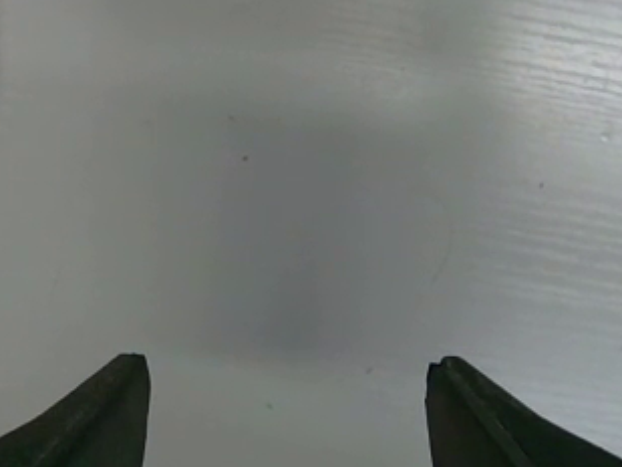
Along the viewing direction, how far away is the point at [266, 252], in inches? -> 11.3 in
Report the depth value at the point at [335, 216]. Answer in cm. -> 27.9 cm
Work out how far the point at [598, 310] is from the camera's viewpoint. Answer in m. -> 0.271 m
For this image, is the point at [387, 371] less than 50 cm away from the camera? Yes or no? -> yes
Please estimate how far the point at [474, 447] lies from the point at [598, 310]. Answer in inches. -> 7.0 in
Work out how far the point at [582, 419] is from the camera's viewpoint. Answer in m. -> 0.280 m
